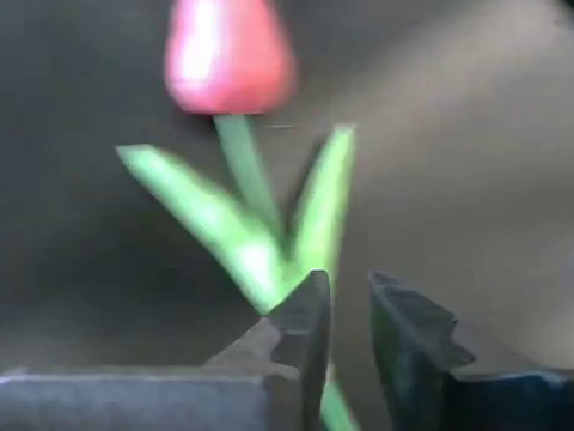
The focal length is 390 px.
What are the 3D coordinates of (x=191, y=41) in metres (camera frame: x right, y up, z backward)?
(-0.032, 0.058, -0.132)

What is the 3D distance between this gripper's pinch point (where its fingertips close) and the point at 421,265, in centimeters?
9.3

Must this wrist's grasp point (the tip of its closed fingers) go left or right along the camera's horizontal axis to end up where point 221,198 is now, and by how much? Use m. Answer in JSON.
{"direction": "left", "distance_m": 0.043}

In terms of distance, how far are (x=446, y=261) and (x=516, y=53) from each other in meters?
0.122

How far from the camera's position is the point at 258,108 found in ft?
0.482

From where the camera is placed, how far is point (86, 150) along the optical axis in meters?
0.144

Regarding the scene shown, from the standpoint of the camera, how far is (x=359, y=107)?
176 mm

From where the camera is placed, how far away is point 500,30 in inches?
7.86

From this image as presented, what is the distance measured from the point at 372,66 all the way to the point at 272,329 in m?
0.147

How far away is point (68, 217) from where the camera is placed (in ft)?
0.467

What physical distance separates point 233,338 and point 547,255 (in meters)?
0.182

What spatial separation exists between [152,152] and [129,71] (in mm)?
31

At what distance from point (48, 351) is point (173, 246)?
5.6cm

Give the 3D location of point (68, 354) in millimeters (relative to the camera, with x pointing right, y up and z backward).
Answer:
(-78, -50, -143)

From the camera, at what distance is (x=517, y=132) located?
204 mm

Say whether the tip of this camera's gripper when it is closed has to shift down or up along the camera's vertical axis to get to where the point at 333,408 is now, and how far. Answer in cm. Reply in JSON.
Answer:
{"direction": "down", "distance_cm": 6.8}

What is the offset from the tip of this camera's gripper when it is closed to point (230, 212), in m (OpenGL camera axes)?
(-0.040, 0.021, -0.046)

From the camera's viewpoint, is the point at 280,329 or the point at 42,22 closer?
the point at 280,329

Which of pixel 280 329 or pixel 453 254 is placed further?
pixel 453 254

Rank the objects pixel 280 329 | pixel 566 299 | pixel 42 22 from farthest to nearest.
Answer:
pixel 566 299, pixel 42 22, pixel 280 329

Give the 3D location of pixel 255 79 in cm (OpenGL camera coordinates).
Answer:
(-1.1, 4.7, -13.6)

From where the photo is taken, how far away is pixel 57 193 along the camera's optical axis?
0.464 feet

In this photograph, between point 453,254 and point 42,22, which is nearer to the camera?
point 42,22

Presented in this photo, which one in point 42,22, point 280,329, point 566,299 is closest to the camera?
point 280,329

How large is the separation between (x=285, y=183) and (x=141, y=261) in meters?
0.064

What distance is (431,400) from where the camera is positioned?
0.061 m

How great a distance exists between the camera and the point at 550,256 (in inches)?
8.40
